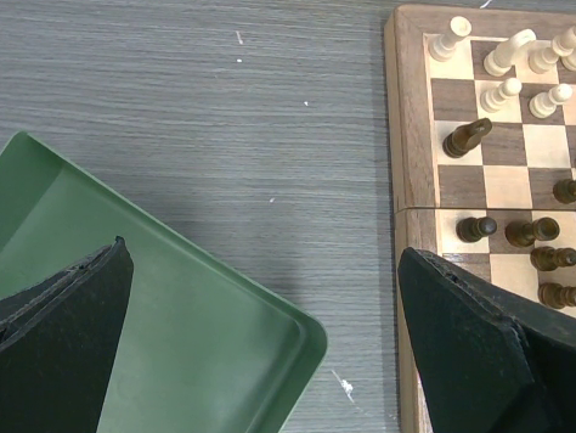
distance between the smooth green plastic tray at (193, 380) and the spot at (270, 33):
24 cm
the smooth green plastic tray at (193, 380) distance from viewpoint:
29 cm
Euclidean distance the board at (410, 111) to the spot at (7, 62):
27 cm
the spot at (16, 220) observed depth:
28 cm
